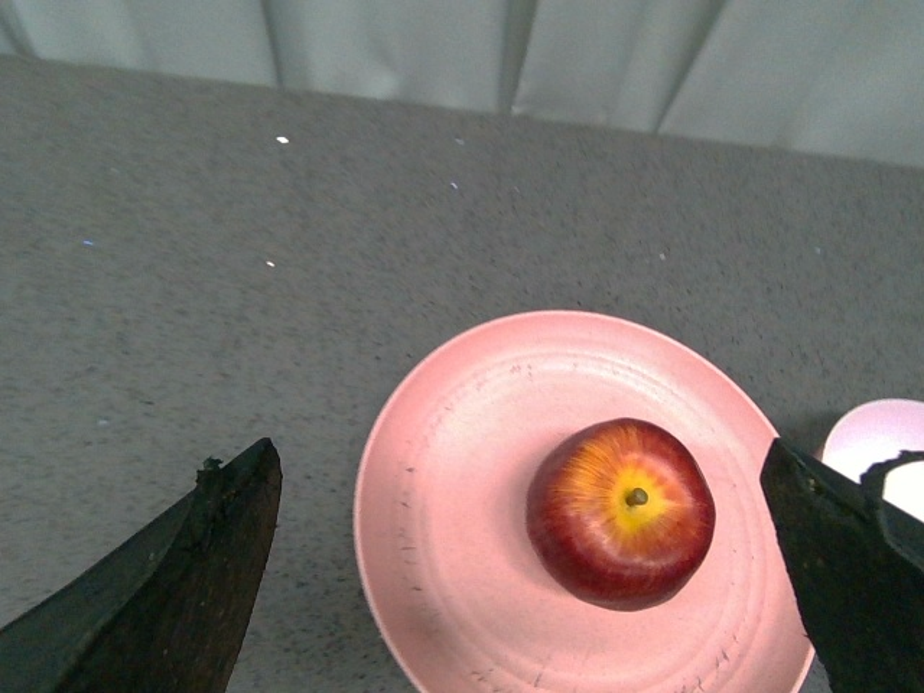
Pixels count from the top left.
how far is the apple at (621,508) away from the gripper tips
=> roughly 15.2 cm
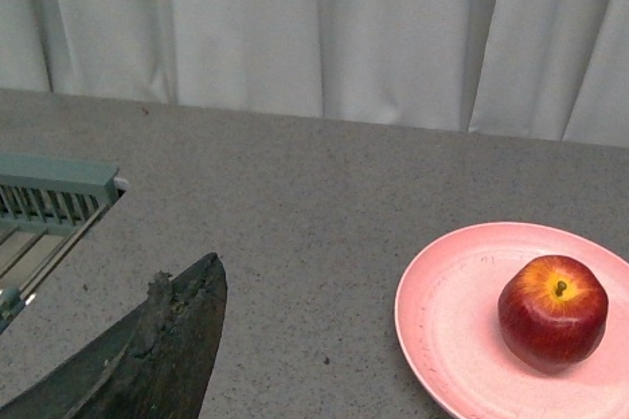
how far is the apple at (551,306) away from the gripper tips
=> roughly 30.2 cm
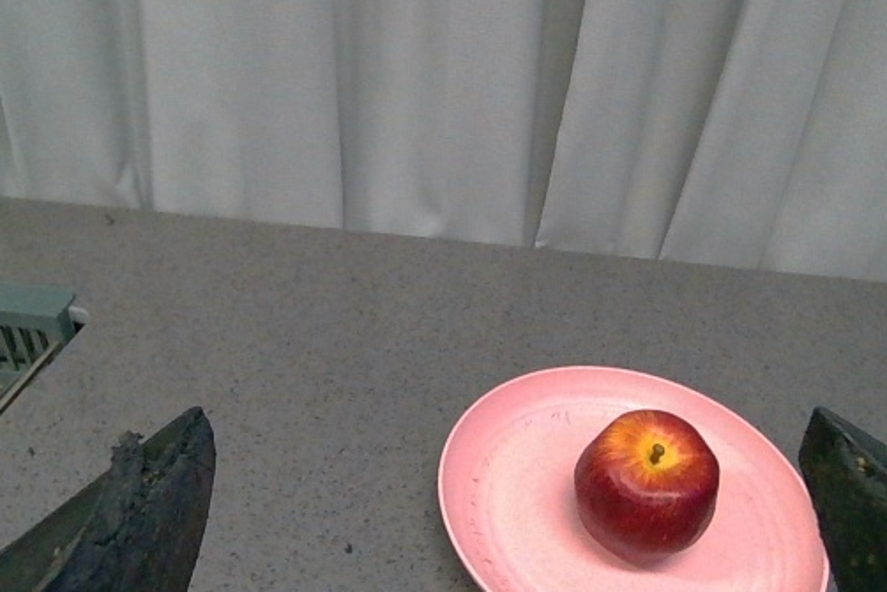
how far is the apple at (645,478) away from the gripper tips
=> roughly 30.2 cm
